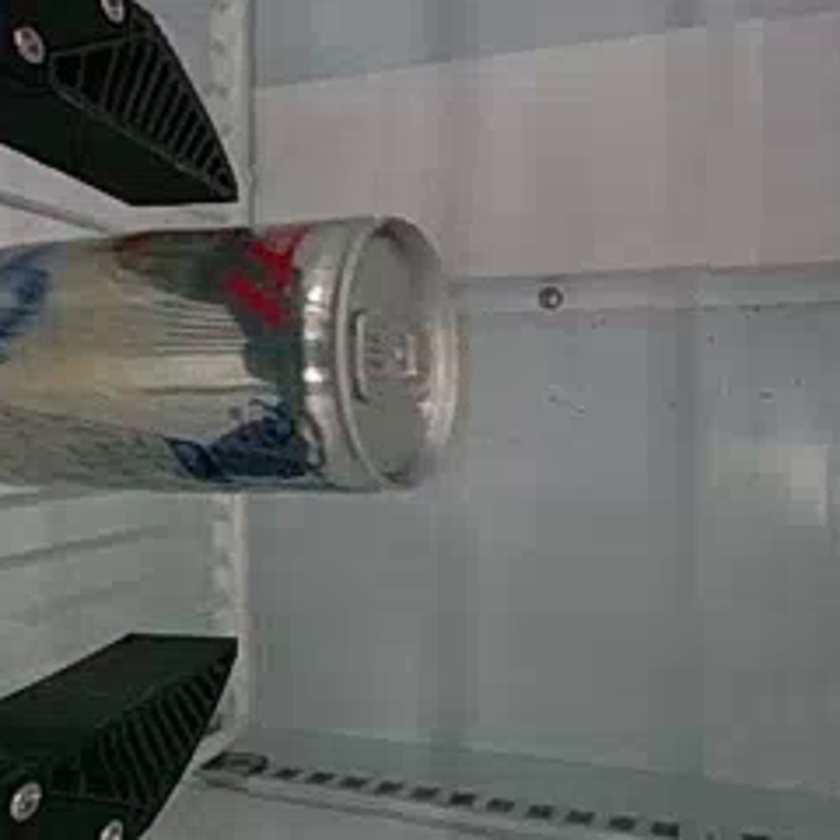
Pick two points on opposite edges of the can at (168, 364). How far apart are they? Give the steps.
Real span ≈ 4.8 cm
Opposite edges: (168, 232), (168, 488)
Span in pixels = 488 - 232 = 256 px
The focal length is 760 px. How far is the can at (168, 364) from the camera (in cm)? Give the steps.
Distance from the camera = focal length · real span / span in pixels = 760 · 4.8 / 256 = 14.2 cm
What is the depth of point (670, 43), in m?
0.265
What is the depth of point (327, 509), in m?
0.319
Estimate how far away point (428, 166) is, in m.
0.293
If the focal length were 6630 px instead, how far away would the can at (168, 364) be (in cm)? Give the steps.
Distance from the camera = focal length · real span / span in pixels = 6630 · 4.8 / 256 = 124.3 cm
